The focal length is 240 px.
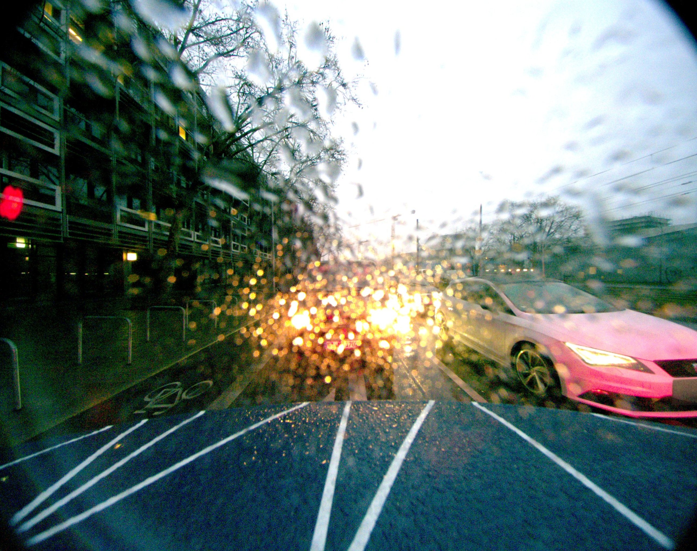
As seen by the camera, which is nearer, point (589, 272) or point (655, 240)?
point (655, 240)

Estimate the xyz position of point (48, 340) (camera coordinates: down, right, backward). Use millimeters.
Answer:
(1614, -7856, -6388)

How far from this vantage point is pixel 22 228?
31.7 ft

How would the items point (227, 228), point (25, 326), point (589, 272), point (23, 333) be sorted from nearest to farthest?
point (23, 333)
point (25, 326)
point (227, 228)
point (589, 272)

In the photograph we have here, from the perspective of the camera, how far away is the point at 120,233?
14013 millimetres

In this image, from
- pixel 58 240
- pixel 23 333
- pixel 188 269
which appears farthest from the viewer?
pixel 188 269

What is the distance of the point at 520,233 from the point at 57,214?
81.1m

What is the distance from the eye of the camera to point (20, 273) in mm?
16624

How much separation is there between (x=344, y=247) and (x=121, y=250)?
4808 cm

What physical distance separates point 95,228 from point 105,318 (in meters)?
6.38

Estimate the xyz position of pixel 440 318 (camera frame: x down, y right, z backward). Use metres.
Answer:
(0.92, 2.06, -5.57)

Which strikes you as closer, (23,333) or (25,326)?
(23,333)

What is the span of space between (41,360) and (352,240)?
59755 millimetres

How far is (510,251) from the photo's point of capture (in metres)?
51.8

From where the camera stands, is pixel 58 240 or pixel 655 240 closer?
pixel 58 240

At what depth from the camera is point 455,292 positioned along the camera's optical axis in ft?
17.0

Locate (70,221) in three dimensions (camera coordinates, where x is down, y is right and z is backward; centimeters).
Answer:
(-263, -1301, -1141)

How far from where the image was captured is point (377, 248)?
6804 cm

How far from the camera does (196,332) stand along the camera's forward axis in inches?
292

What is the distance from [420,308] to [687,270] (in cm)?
4287

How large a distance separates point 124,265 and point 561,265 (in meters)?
64.5

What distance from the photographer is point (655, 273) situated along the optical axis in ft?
107

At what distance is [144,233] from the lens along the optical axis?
51.5 feet
